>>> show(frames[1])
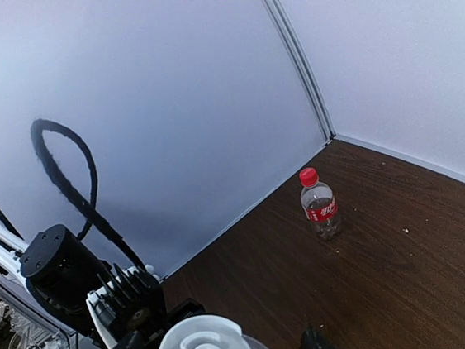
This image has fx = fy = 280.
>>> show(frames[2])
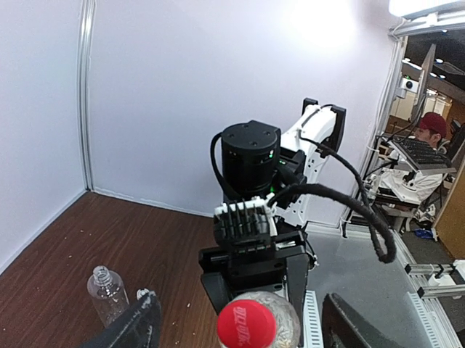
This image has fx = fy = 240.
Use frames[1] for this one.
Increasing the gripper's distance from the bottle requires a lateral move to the left.
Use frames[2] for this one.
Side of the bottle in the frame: left.
